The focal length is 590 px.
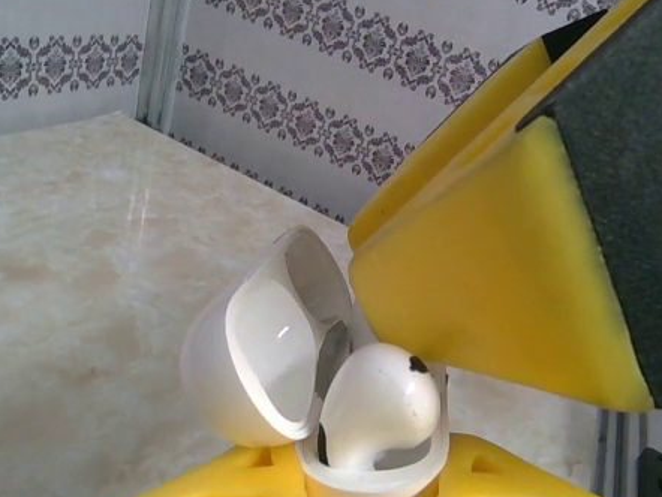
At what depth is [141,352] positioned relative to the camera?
45.7 centimetres

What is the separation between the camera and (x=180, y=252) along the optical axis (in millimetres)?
588

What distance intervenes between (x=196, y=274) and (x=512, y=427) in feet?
1.041

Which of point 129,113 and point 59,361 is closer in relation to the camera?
point 59,361

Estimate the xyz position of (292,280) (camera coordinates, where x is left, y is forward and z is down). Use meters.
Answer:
(0.006, 0.101, 0.006)

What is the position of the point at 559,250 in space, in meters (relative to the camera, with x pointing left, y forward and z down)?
(-0.024, 0.059, 0.000)

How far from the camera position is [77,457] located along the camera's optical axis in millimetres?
367

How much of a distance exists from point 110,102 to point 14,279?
0.413 m

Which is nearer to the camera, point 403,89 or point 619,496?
point 619,496

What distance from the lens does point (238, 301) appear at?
8.1 cm

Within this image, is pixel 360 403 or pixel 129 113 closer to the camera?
pixel 360 403

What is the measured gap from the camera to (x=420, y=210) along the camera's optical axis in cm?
7.4

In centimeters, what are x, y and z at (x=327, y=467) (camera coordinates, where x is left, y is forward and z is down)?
(0.0, 7.6, 2.8)

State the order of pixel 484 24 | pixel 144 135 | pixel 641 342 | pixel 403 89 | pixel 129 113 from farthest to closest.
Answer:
1. pixel 129 113
2. pixel 144 135
3. pixel 403 89
4. pixel 484 24
5. pixel 641 342

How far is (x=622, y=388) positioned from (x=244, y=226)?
61.9cm

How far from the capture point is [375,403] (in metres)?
0.077

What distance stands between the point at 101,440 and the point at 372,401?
1.166ft

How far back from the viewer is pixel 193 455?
1.277 ft

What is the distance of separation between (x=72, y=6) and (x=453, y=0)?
0.446 m

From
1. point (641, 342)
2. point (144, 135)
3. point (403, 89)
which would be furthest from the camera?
point (144, 135)

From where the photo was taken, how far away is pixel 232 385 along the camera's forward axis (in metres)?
0.072

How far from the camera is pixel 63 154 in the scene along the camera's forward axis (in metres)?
0.692

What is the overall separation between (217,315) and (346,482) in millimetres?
27
